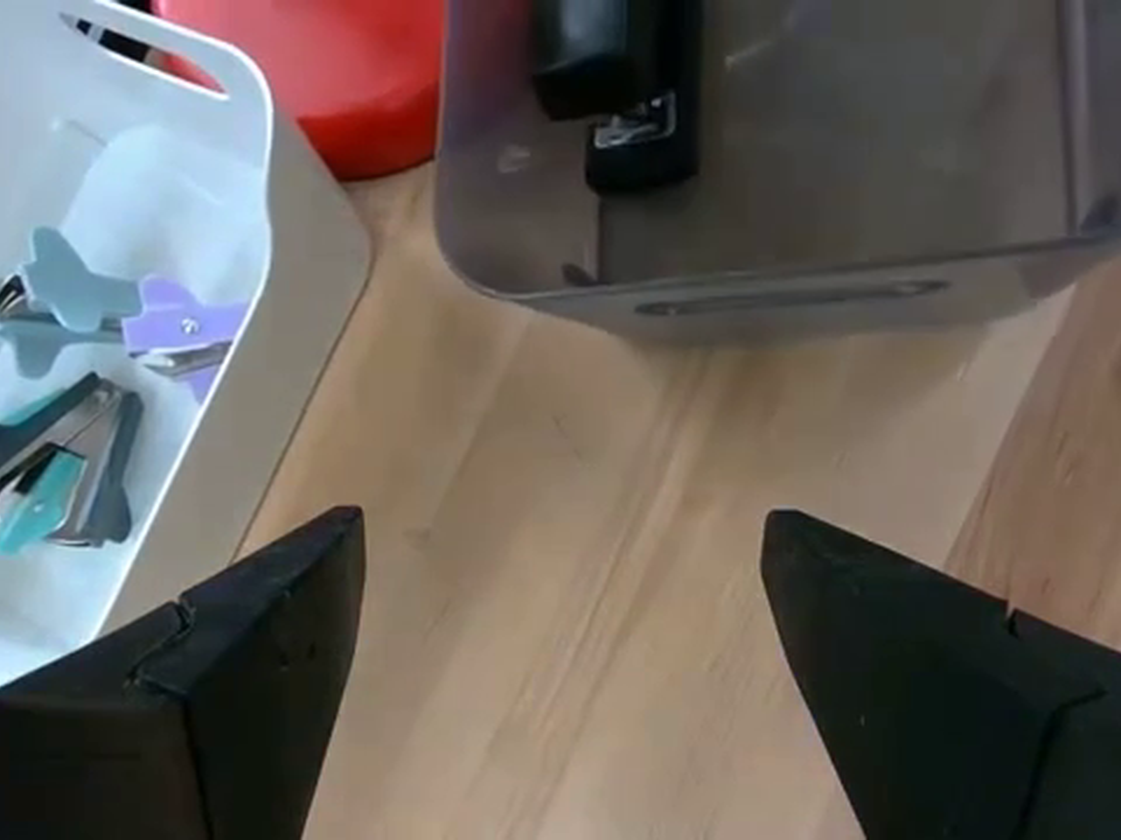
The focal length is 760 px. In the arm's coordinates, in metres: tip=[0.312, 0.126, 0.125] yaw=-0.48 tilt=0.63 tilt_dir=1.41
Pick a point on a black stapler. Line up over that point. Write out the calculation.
Black stapler: pixel (617, 47)
Going straight down, the gripper lands at: (629, 588)
Offset right in the image: about 0.008 m
Offset up in the image: about 0.130 m
Image right, in the arm's axes = (cos(yaw), sin(yaw)) = (cos(-0.48), sin(-0.48)) = (0.887, -0.462)
Image up, in the arm's axes = (-sin(yaw), cos(yaw)) = (0.462, 0.887)
Move = offset right * image right + offset up * image up = 0.008 * (0.887, -0.462) + 0.130 * (0.462, 0.887) = (0.067, 0.112) m
Target = tip + move = (0.312, 0.126) + (0.067, 0.112) = (0.379, 0.238) m
Distance to move = sqrt(0.067^2 + 0.112^2) = 0.131 m
Lined up to begin with (within 0.02 m)? 0.131 >= 0.02, so no
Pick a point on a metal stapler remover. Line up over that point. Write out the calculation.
Metal stapler remover: pixel (36, 467)
Going straight down, the gripper lands at: (629, 588)
Offset right in the image: about -0.190 m
Offset up in the image: about 0.040 m
Image right, in the arm's axes = (cos(yaw), sin(yaw)) = (cos(-0.48), sin(-0.48)) = (0.887, -0.462)
Image up, in the arm's axes = (-sin(yaw), cos(yaw)) = (0.462, 0.887)
Move = offset right * image right + offset up * image up = -0.190 * (0.887, -0.462) + 0.040 * (0.462, 0.887) = (-0.150, 0.123) m
Target = tip + move = (0.312, 0.126) + (-0.150, 0.123) = (0.162, 0.249) m
Distance to move = sqrt((-0.150)^2 + 0.123^2) = 0.194 m
Lined up to begin with (within 0.02 m)? 0.194 >= 0.02, so no
